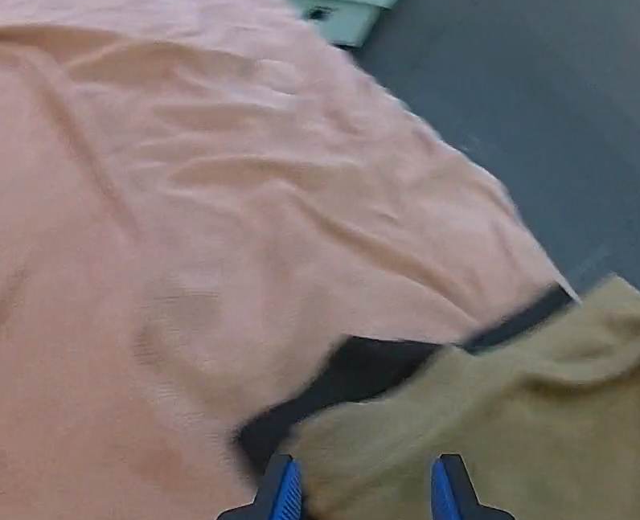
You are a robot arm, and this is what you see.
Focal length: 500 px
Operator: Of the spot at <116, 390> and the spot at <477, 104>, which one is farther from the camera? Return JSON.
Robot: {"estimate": "spot at <477, 104>"}
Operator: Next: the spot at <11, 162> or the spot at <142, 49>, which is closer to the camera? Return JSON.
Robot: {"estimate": "spot at <11, 162>"}
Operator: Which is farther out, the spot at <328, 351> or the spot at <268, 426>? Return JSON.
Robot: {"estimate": "spot at <328, 351>"}
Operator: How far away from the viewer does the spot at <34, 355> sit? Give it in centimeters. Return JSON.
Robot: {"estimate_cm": 17.7}
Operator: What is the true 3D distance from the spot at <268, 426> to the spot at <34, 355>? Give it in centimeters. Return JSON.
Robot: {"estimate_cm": 10.3}
